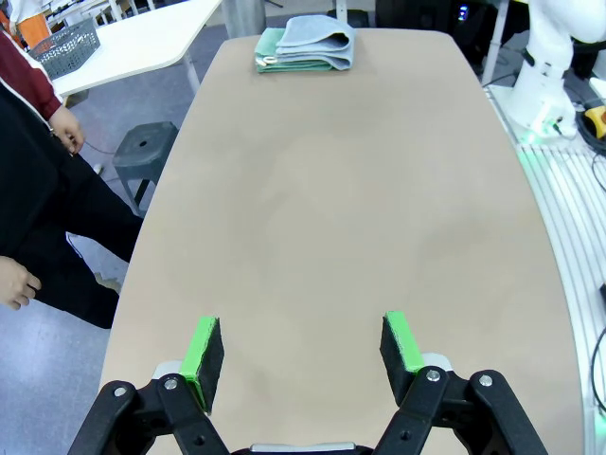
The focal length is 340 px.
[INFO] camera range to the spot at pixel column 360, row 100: 591 millimetres
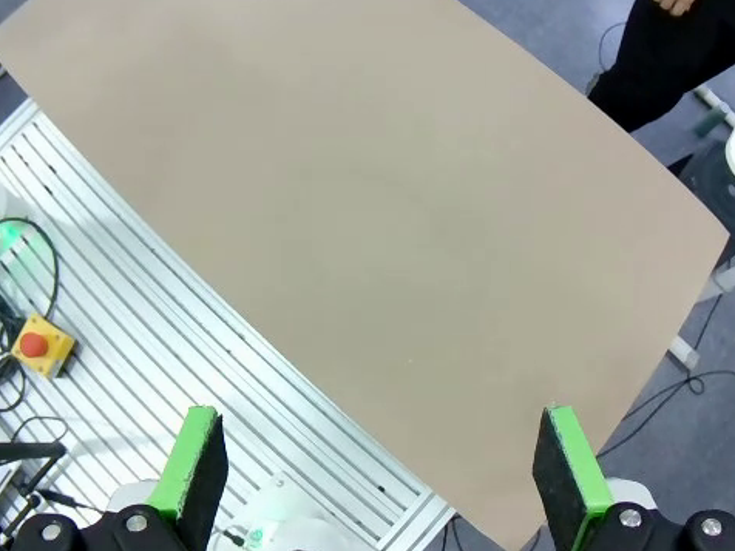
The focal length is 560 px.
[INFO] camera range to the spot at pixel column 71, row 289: 831 millimetres
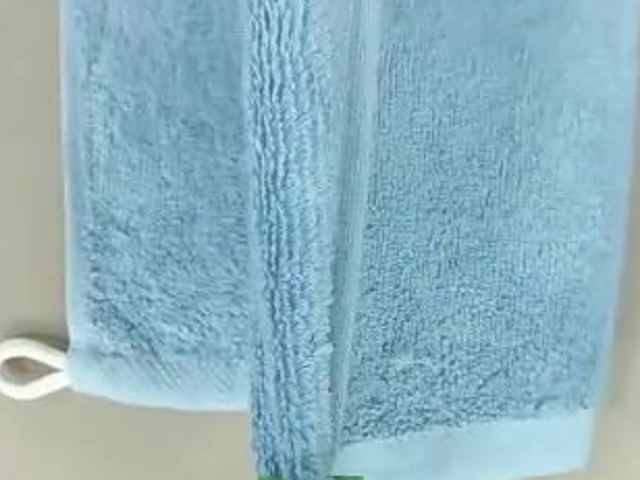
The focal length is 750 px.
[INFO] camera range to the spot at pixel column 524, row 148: 216 millimetres
